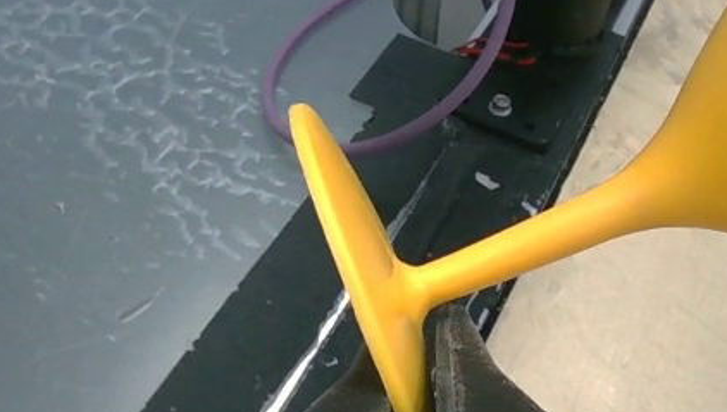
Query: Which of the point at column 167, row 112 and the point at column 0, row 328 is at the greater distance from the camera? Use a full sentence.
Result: Of the point at column 167, row 112 and the point at column 0, row 328, the one sitting further away is the point at column 167, row 112.
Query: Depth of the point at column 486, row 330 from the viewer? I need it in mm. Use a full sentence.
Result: The distance between the camera and the point at column 486, row 330 comes out to 350 mm.
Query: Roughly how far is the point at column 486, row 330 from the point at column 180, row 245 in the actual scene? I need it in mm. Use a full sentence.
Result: Going straight from the point at column 486, row 330 to the point at column 180, row 245 covers 153 mm.
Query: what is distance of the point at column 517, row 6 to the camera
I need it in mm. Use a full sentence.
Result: Relative to the camera, the point at column 517, row 6 sits at a depth of 439 mm.
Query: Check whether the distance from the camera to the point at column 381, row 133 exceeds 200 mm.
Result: Yep.
